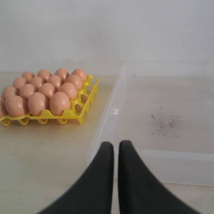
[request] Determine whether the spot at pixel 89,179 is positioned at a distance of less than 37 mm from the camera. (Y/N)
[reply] N
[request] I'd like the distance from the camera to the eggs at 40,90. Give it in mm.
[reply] Along the camera's viewing axis, the eggs at 40,90 is 562 mm out.
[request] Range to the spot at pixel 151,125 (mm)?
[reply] From where the picture was taken, the spot at pixel 151,125 is about 496 mm away.
